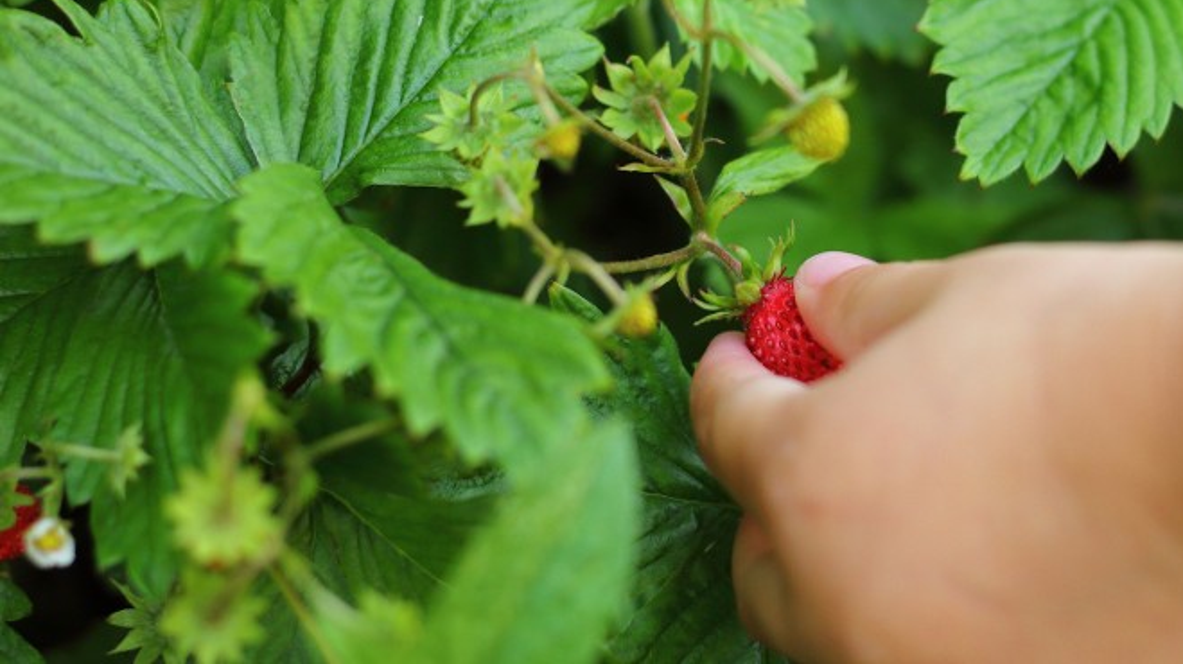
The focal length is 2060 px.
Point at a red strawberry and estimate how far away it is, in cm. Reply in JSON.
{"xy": [785, 334], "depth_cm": 23.8}
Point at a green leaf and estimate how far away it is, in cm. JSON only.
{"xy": [420, 327], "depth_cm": 21.8}
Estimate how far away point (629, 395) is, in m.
0.250
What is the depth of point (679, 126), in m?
0.250
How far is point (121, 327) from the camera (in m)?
0.240
